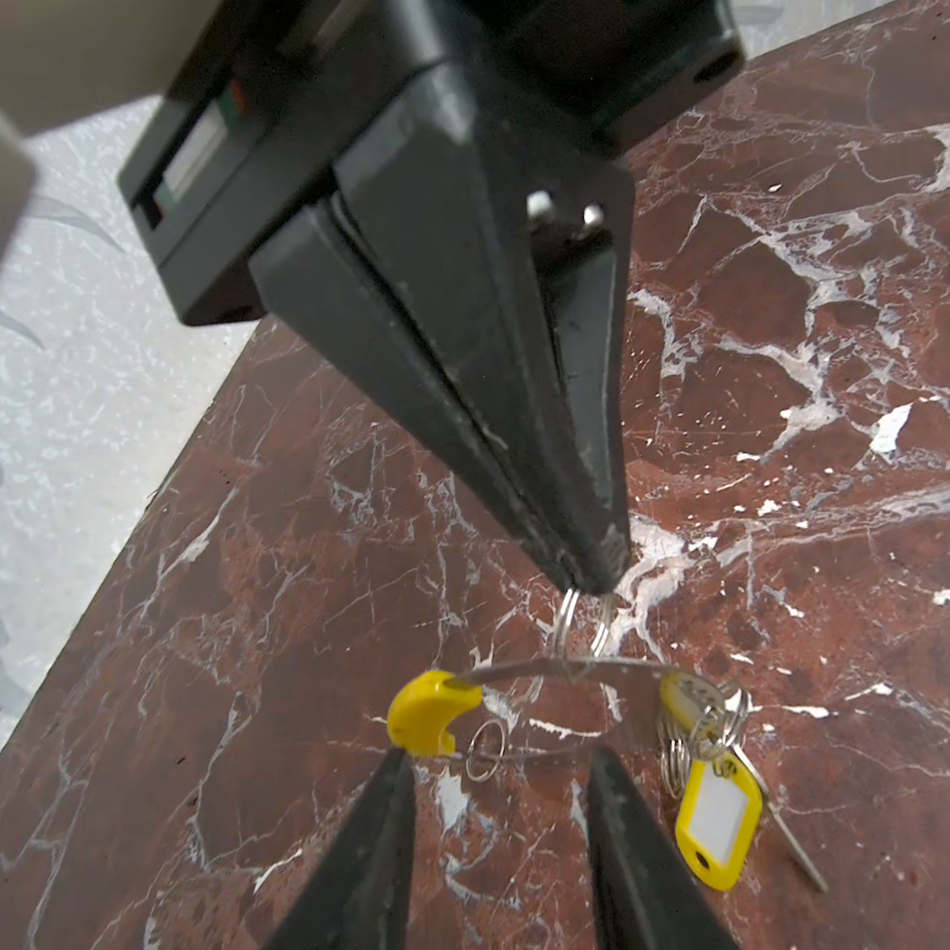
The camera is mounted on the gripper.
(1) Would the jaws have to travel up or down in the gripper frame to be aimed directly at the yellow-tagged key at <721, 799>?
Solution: It's down in the gripper's frame.
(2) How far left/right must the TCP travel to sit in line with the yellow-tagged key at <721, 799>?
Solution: About 7.6 centimeters to the right.
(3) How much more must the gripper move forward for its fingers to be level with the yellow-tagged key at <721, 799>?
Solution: Roughly 5.2 centimeters ahead of the tips.
